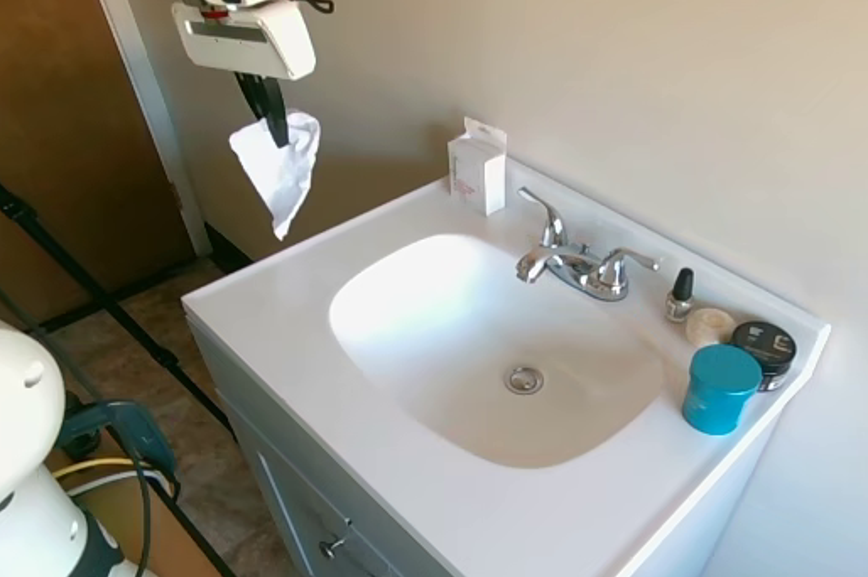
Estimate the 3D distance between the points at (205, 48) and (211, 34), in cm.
3.0
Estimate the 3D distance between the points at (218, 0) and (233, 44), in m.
0.062
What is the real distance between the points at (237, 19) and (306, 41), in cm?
7.5
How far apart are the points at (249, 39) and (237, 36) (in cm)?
2.4
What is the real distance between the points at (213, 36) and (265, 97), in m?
0.083
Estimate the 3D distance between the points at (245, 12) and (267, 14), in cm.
2.5
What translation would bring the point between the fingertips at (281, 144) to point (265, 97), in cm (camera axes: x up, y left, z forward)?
3.7, -0.4, -6.0
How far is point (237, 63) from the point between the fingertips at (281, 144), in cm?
10.9
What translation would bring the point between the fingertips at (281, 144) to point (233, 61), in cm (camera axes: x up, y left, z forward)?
7.0, 2.6, -8.1
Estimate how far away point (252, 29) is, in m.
0.734
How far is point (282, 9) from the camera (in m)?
0.714
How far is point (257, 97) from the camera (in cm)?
81.2
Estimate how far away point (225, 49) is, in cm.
77.9
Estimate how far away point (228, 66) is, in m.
0.796
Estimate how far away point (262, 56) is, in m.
0.749
